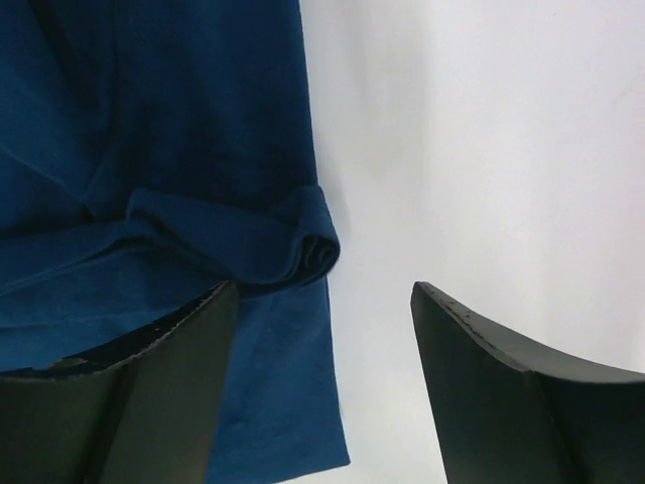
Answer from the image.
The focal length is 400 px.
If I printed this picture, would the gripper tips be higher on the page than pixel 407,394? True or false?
True.
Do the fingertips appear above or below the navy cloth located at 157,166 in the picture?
In the picture, the fingertips are below the navy cloth located at 157,166.
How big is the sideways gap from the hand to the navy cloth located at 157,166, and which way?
Something like 2.6 in left.
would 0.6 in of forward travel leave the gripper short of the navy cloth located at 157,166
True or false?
True
